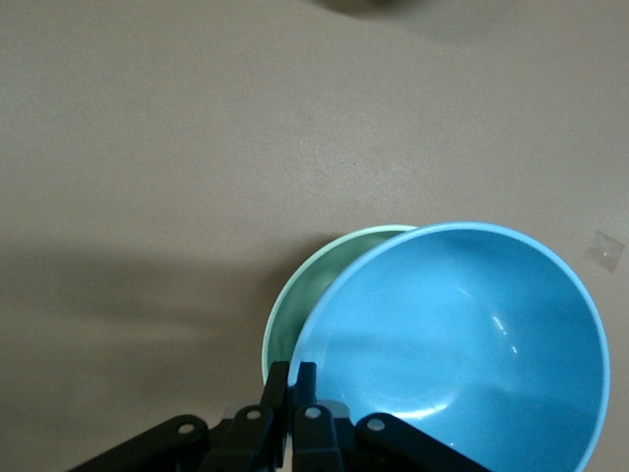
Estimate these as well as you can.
For this image, determine the depth of the green bowl at pixel 307,290. Answer in centimeters. Roughly is fine. Format: JSON
Answer: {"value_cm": 19}
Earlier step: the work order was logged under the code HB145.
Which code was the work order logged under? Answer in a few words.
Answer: Code HB145
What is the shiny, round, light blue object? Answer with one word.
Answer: Bowl
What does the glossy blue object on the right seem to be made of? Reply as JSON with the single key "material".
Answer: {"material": "plastic"}
Tell me how far into the scene the blue bowl at pixel 462,344 sits, measured from the camera. Answer in centimeters. Roughly is fine. Format: JSON
Answer: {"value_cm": 17}
camera to point 321,426 distance pls
Answer in centimeters. Roughly is fine. Format: JSON
Answer: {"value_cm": 11}
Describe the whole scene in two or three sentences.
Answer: A light blue bowl partly covers a pale green one on a plain beige-grey surface. Black gripper fingers reach in from the bottom edge, by the rims of the bowls. A soft shadow falls across the surface to the left.
In this picture, how far from the camera is point 105,419? Answer in centimeters. Roughly is fine. Format: JSON
Answer: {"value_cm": 23}
